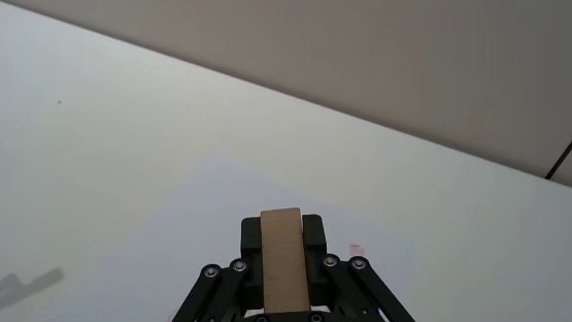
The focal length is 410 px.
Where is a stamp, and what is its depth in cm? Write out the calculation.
Position in the image: (282, 261)
Opposite edges: (263, 261), (304, 259)
Size in the image = sqrt((304 - 263)**2 + (261 - 259)**2) = 41 px
Real size ~ 1.5 cm
Depth = focal length * real size / size in the image = 410 * 1.5 / 41 = 15.0 cm
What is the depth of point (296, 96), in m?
0.473
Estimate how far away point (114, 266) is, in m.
0.305
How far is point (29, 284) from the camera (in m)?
0.291
